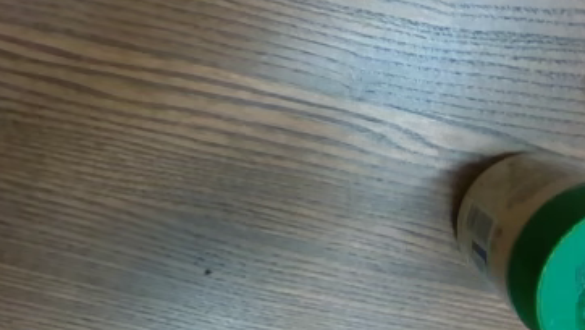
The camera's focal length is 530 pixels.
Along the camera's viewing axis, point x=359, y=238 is 26 cm out.
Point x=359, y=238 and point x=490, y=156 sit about 7 cm from each other.
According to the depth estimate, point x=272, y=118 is 24 cm from the camera.
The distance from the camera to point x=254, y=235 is 25 cm.
